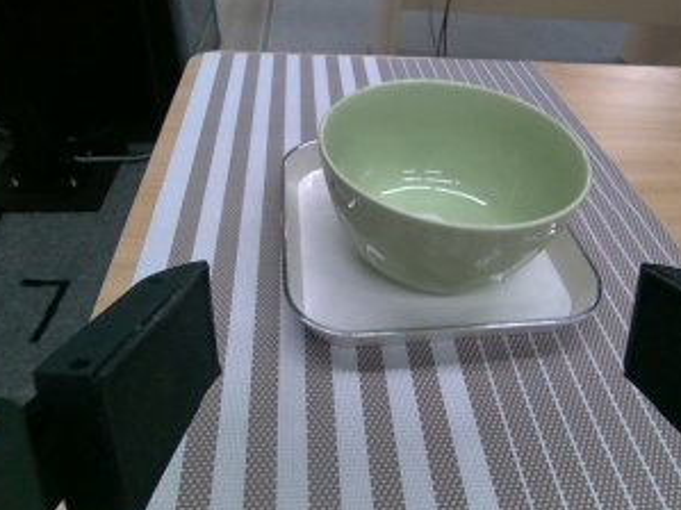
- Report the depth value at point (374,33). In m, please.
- approximately 1.85 metres
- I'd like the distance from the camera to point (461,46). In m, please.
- approximately 2.16 metres
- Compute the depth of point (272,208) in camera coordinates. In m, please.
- approximately 0.29 metres
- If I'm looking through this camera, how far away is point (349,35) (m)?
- approximately 2.19 metres
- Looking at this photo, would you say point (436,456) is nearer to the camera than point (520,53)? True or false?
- true
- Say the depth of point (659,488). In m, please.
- approximately 0.18 metres
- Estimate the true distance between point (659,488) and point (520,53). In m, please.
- approximately 2.30 metres
